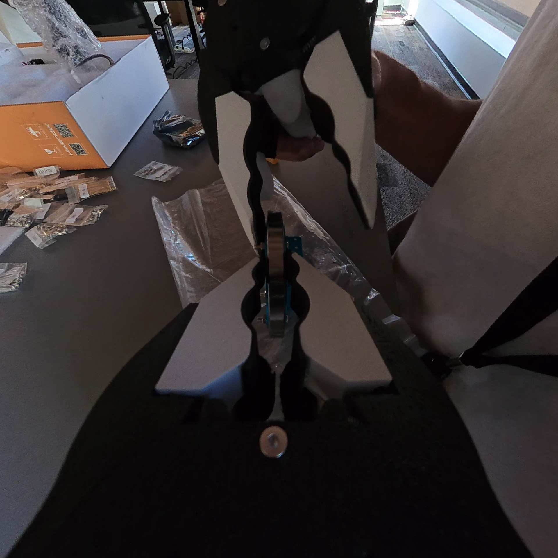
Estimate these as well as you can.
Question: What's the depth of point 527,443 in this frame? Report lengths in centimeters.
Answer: 12.1 cm.

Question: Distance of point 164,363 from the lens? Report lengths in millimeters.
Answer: 70 mm.

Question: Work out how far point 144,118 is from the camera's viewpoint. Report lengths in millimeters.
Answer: 443 mm.

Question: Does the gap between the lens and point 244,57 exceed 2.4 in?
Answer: Yes.

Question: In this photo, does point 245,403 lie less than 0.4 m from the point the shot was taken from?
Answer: Yes.

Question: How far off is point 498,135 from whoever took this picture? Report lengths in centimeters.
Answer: 14.8 cm.

